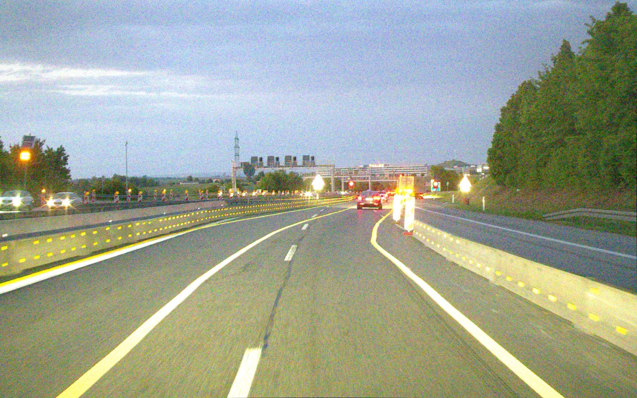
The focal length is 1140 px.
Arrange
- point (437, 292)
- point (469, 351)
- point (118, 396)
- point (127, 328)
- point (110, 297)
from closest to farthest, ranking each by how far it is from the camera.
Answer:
1. point (118, 396)
2. point (469, 351)
3. point (127, 328)
4. point (110, 297)
5. point (437, 292)

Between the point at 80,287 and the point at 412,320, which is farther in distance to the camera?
the point at 80,287

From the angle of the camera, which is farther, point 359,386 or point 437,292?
point 437,292

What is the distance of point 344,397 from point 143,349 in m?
2.95

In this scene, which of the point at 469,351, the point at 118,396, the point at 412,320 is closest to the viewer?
the point at 118,396

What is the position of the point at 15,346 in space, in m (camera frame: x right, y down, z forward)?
(-2.83, 1.42, 10.71)

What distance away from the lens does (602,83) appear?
211 ft

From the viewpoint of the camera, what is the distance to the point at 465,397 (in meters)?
8.30

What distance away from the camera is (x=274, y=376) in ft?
29.8

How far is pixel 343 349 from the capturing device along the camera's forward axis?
35.0 ft

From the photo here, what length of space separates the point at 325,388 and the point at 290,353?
1.82 meters

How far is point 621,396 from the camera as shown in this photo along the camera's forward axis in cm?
845

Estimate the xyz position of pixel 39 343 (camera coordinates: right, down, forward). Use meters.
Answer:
(-2.63, 1.41, 10.81)

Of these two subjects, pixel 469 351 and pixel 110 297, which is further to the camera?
pixel 110 297

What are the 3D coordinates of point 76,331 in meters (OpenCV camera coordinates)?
(-2.50, 1.41, 11.83)

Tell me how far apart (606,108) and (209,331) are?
63.4 meters

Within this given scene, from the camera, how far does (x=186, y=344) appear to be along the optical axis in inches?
431

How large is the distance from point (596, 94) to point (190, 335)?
57.8 m

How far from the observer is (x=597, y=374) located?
30.9ft

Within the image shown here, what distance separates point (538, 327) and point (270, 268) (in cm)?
910

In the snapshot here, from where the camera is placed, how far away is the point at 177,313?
1345 cm

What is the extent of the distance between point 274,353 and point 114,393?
2345 mm

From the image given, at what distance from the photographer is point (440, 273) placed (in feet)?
67.2
